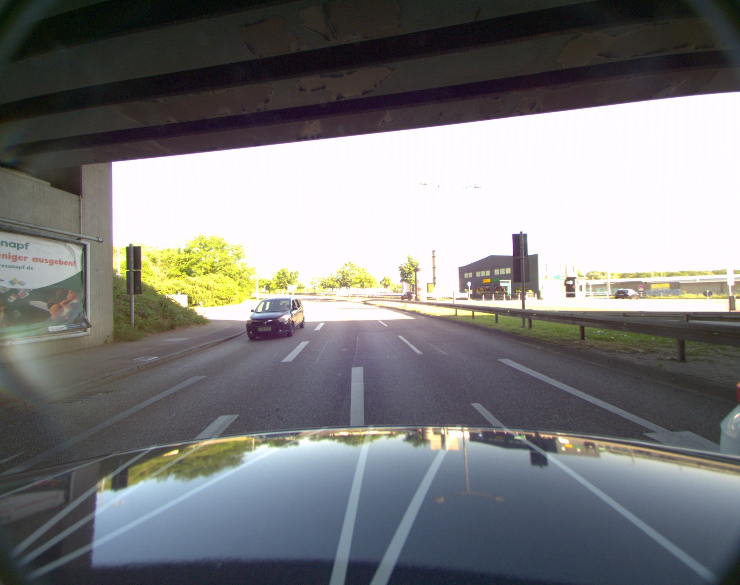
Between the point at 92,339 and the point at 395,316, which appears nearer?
the point at 92,339

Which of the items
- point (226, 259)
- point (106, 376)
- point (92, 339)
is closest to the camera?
point (106, 376)

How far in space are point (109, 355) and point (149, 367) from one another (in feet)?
7.46

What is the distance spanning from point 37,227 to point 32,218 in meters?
0.21

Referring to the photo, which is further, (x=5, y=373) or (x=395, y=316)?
(x=395, y=316)

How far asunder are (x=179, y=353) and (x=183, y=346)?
111cm

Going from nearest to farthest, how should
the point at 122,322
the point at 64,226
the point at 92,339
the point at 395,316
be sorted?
the point at 64,226, the point at 92,339, the point at 122,322, the point at 395,316

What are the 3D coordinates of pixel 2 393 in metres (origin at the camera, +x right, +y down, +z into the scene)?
(-6.47, 1.72, 4.56)

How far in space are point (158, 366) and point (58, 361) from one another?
274 centimetres

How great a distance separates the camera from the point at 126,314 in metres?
10.7

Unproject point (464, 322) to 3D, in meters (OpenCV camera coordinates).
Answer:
(4.45, 1.27, 12.44)

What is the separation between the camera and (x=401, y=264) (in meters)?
55.1

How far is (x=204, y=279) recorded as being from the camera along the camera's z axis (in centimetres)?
4330

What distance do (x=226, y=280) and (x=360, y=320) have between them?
37.8 meters

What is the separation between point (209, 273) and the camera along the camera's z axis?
176 feet

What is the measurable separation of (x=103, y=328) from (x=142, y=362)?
3.02 metres

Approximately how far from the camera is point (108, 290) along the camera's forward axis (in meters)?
8.31

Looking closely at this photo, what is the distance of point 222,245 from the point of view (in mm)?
55609

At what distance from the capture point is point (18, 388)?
4.83 meters

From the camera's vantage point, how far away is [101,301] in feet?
26.6

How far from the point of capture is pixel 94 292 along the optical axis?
790 centimetres

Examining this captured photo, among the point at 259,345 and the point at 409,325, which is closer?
the point at 259,345

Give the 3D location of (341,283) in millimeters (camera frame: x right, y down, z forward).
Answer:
(-7463, -2998, 65032)
